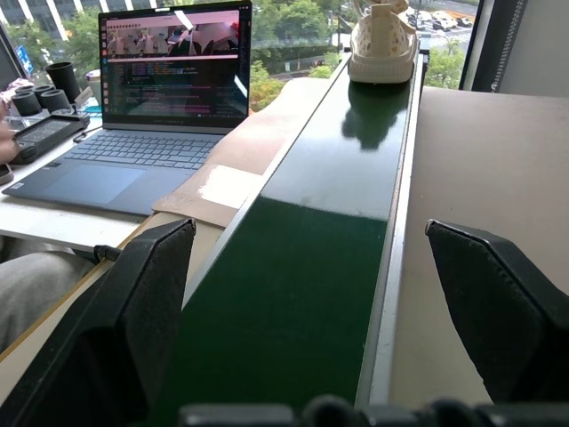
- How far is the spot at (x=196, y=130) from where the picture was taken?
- 24.2 inches
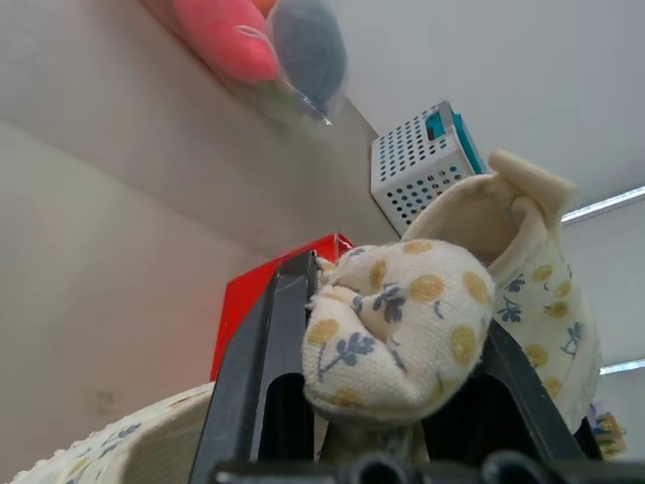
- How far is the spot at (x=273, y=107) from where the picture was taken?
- 13.1 inches
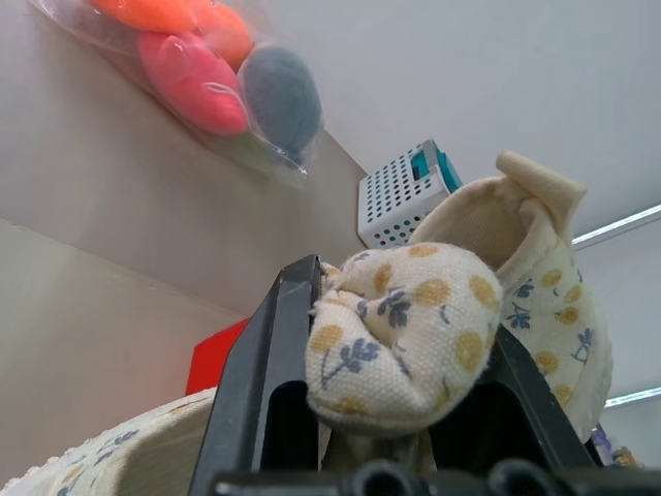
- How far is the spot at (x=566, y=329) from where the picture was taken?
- 3.8 inches
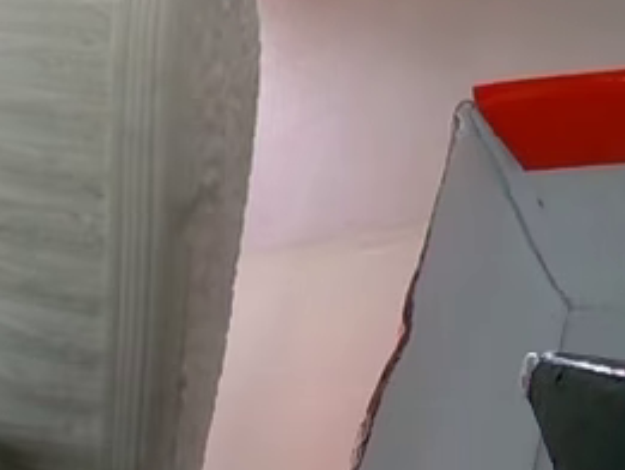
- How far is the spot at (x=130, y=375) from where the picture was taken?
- 3.2 inches
